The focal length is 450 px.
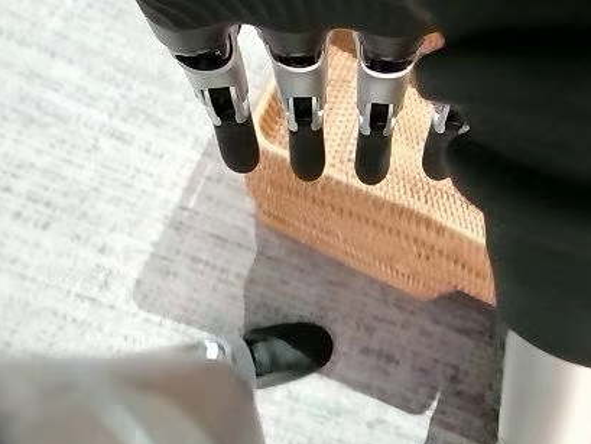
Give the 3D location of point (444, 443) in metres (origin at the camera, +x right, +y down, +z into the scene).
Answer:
(0.191, 0.285, 0.544)

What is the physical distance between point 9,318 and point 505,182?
0.579m

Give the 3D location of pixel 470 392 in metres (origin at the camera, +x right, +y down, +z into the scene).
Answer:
(0.234, 0.229, 0.571)

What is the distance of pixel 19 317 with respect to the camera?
0.518 meters

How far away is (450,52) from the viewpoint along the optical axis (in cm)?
6.3

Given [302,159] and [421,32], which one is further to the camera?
[302,159]

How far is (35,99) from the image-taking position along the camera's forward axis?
60.7 centimetres

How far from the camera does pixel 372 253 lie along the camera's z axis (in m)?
0.495

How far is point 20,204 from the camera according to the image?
1.838 ft

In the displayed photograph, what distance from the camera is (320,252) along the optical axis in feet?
1.958

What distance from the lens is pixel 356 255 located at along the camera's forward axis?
52.9 centimetres

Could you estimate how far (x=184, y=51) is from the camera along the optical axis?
0.120 metres

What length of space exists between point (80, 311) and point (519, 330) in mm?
541

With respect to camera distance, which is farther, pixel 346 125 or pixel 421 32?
pixel 346 125

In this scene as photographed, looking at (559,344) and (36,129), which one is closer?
(559,344)

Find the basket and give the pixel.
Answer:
[393,222]

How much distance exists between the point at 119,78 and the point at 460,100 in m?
0.643

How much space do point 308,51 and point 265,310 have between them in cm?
45.1
